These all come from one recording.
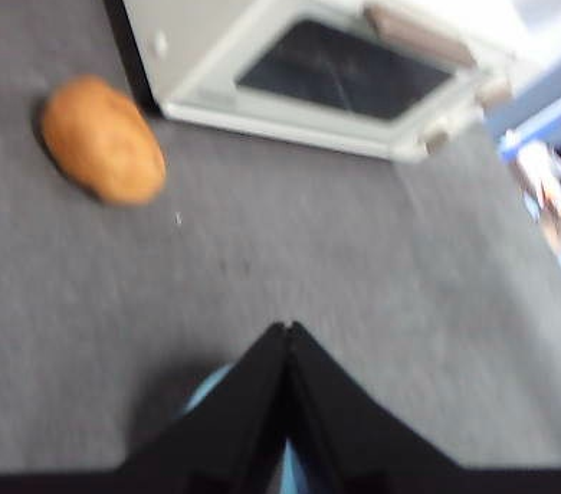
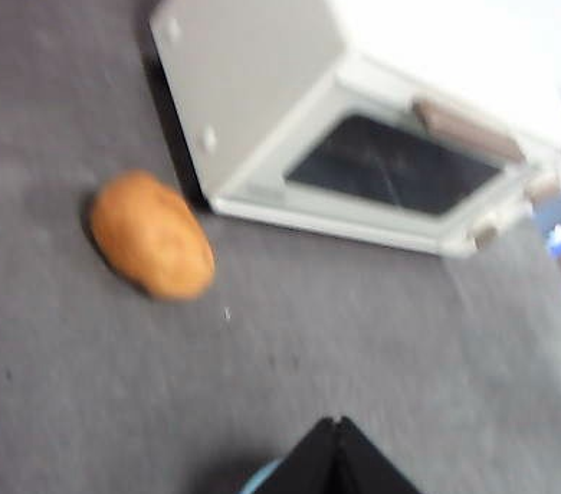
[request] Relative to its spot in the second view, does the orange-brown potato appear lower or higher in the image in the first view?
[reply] Higher.
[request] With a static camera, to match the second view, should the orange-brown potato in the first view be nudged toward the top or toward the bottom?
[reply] Toward the bottom.
